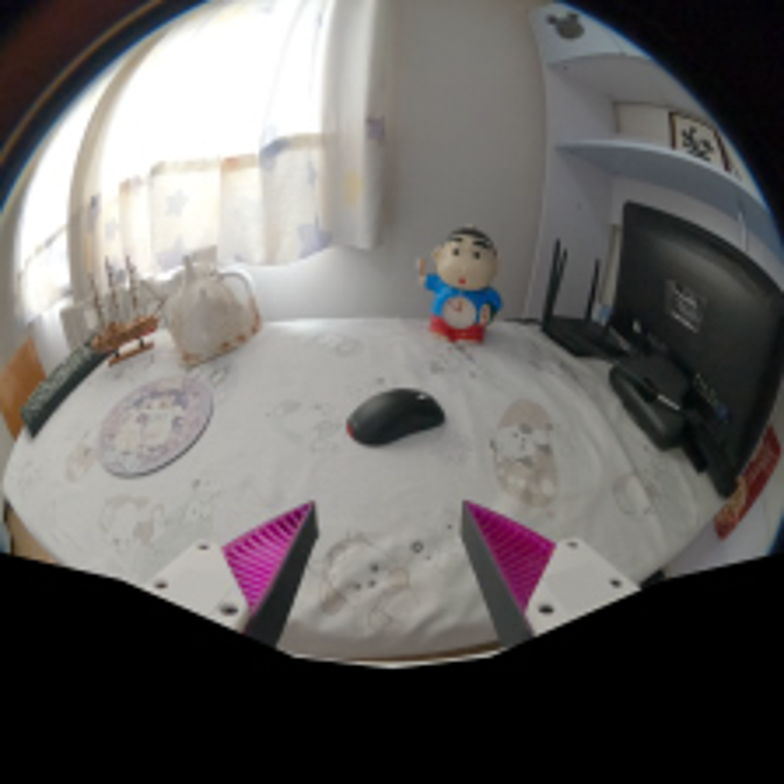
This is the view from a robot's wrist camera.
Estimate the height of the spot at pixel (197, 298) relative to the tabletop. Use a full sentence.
Relative to the tabletop, the height of the spot at pixel (197, 298) is 12.0 cm.
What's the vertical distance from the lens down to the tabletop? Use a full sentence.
The camera is 26.9 cm above the tabletop.
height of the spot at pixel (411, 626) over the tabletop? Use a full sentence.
Relative to the tabletop, the height of the spot at pixel (411, 626) is 0.0 cm.
